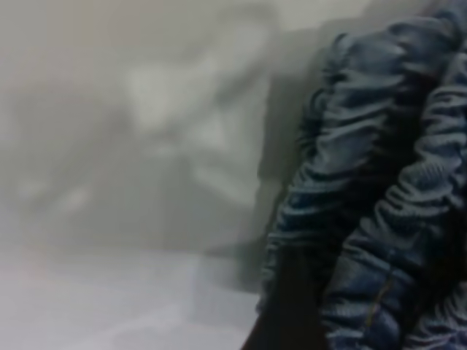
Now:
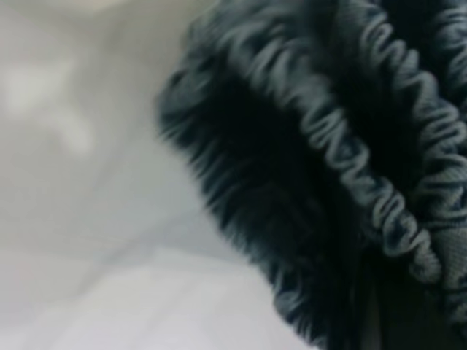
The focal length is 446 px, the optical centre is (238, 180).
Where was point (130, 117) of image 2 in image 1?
hidden
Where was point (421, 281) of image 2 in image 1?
on the gripper
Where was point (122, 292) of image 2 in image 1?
out of view
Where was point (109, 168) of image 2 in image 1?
hidden
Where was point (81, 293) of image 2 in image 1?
out of view
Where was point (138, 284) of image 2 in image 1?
out of view
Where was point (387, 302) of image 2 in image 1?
on the gripper
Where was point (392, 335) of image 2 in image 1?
on the gripper
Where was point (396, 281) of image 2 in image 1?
on the gripper
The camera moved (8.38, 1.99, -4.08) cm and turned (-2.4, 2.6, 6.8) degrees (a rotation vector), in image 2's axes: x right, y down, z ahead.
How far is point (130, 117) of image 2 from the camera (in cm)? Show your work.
Same point in image 1: hidden, so can't triangulate
Depth ≈ 20.1 cm
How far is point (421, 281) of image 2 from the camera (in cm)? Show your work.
Same point in image 1: it moves with the camera, so can't triangulate
Depth ≈ 10.8 cm
